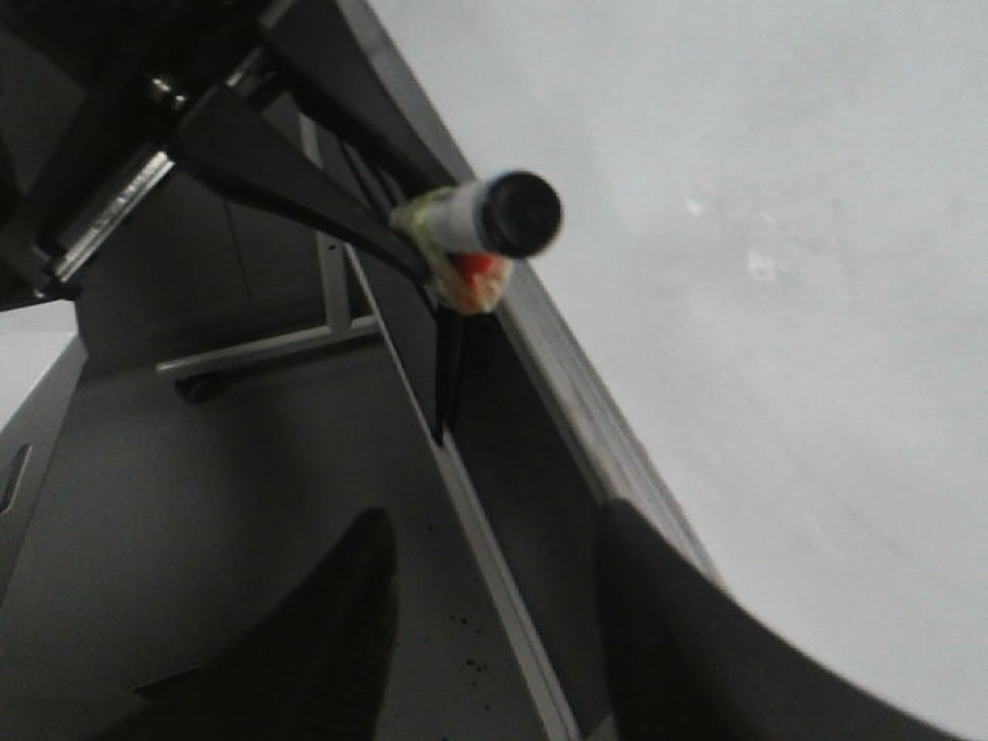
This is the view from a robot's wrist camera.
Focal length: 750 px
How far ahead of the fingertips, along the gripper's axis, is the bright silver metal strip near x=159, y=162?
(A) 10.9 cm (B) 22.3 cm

A

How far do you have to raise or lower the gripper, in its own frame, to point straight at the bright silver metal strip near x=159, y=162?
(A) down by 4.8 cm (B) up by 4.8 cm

B

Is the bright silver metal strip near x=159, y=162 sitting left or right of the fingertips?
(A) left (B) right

A

